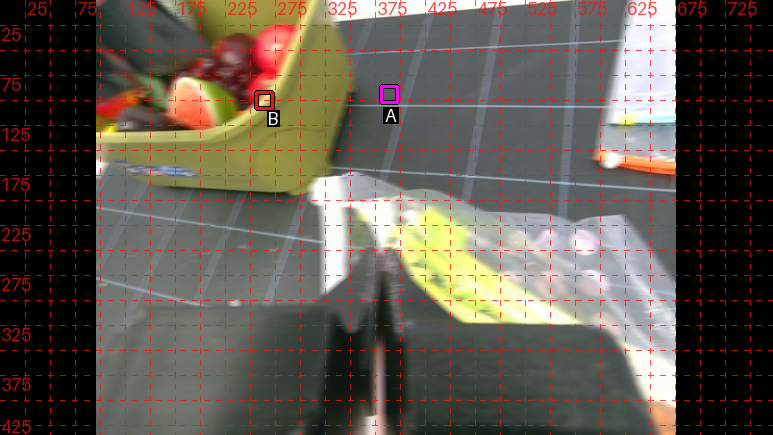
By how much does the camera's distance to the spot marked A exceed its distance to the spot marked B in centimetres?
approximately 19.2 centimeters

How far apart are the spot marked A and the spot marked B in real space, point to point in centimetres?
approximately 23.5 centimeters

